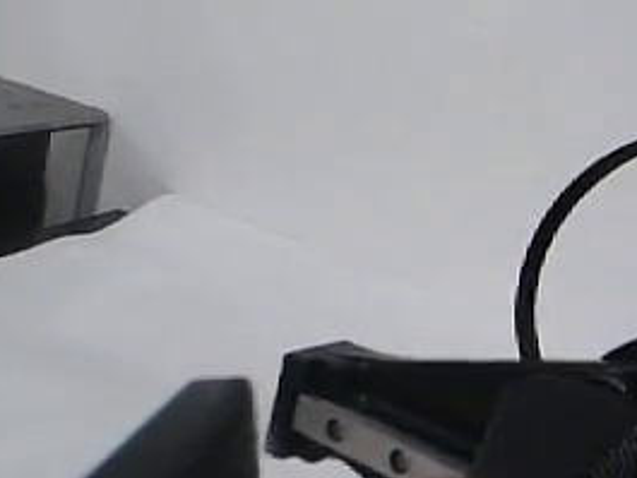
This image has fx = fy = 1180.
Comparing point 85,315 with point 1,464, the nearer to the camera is point 1,464.
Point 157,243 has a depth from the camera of 801 mm.
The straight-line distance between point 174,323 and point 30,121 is 225 mm.
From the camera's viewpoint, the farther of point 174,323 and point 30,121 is point 30,121.
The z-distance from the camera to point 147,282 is 734 mm.
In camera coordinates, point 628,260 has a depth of 750 mm.
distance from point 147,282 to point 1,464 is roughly 232 mm
